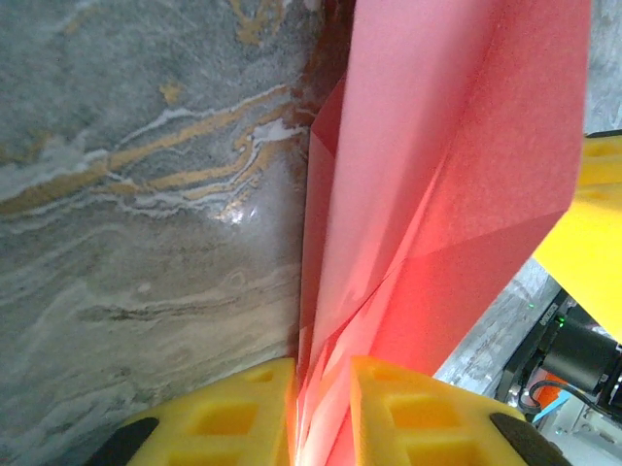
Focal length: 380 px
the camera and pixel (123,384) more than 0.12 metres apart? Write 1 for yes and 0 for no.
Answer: 0
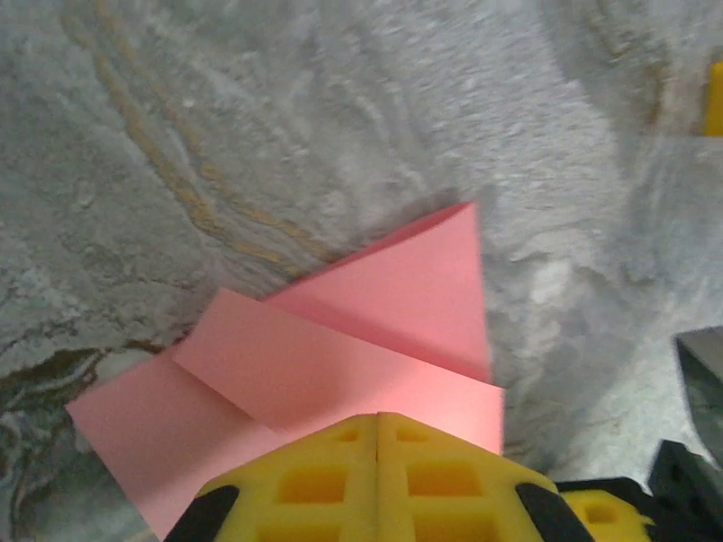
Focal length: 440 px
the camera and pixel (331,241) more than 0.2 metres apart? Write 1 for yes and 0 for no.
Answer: 0
